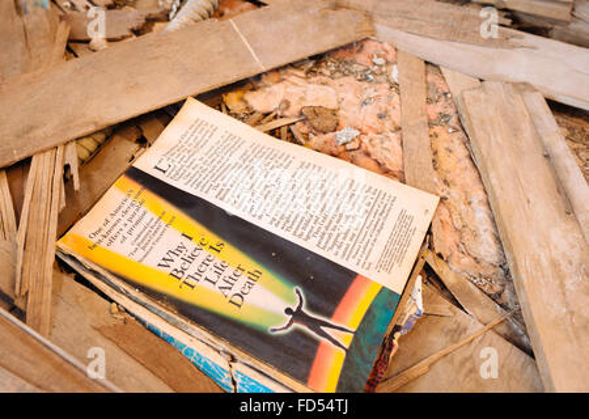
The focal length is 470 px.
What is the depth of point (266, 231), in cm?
30.3
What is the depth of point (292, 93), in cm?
37.6
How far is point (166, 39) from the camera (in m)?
0.362
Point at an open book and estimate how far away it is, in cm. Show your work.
Location: (254, 253)
Opposite edges: (94, 208), (401, 292)
Size in the image = sqrt((401 - 94)^2 + (292 - 208)^2) = 318 px
Physical size ≈ 19.9 cm
Depth = focal length * physical size / size in the image = 470 * 19.9 / 318 = 29.4 cm
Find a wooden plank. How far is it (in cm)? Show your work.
Location: (119, 343)
Opposite edges: (54, 301), (217, 390)
Size in the image = sqrt((217 - 54)^2 + (390 - 301)^2) = 186 px
Physical size ≈ 10.6 cm
Depth = focal length * physical size / size in the image = 470 * 10.6 / 186 = 26.8 cm
